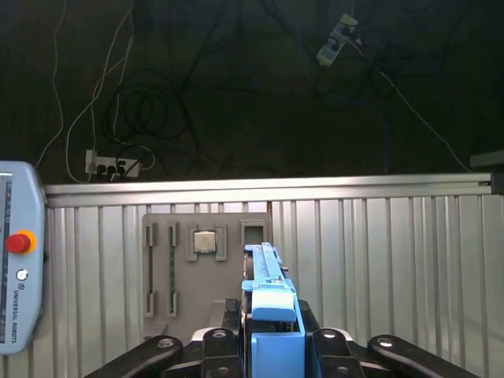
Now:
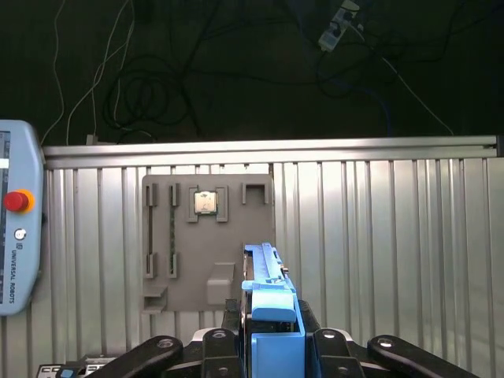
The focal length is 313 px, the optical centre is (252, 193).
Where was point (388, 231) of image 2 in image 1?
[384, 268]
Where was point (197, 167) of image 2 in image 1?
[196, 205]
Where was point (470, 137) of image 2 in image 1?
[465, 174]
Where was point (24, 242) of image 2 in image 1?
[25, 283]
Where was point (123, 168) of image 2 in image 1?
[123, 206]
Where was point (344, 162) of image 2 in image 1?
[341, 200]
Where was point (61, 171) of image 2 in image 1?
[62, 209]
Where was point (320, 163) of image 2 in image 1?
[318, 201]
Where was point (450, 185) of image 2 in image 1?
[446, 222]
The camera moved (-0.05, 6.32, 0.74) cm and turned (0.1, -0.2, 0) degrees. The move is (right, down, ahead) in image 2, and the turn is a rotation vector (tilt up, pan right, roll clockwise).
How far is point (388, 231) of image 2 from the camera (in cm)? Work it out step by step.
Same point in image 1: (384, 268)
Lens distortion: small
With the camera's turn undone = (384, 268) rotated by (-0.1, 0.2, 0) degrees = (385, 269)
Disparity in y = 269 - 231 = 38 px
Pixels from centre = 269 - 193 = 76 px
Depth = (focal length * move down - pixels from centre * move ahead) / disparity = (313 * 6.32 - 76 * 0.74) / 38 = (1978.16 - 56.24) / 38 = 1921.92 / 38 = 50.6 cm
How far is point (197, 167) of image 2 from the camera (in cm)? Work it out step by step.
Same point in image 1: (196, 205)
Lens distortion: small
With the camera's turn undone = (196, 205) rotated by (-0.1, 0.2, 0) degrees = (197, 206)
Disparity in y = 206 - 167 = 39 px
Pixels from centre = 206 - 193 = 13 px
Depth = (focal length * move down - pixels from centre * move ahead) / disparity = (313 * 6.32 - 13 * 0.74) / 39 = (1978.16 - 9.62) / 39 = 1968.54 / 39 = 50.5 cm
